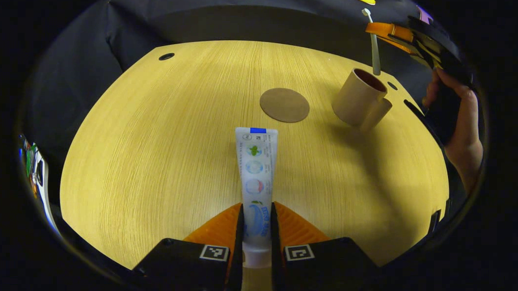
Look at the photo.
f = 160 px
Determine whether the brown coaster is narrower than 5 centimeters.
A) Yes B) No
B) No
Estimate depth: the brown coaster.
A) 6.0 centimeters B) 28.6 centimeters C) 13.1 centimeters
B) 28.6 centimeters
closer one? the tan cup / the white toothpaste tube
A) the white toothpaste tube B) the tan cup
A) the white toothpaste tube
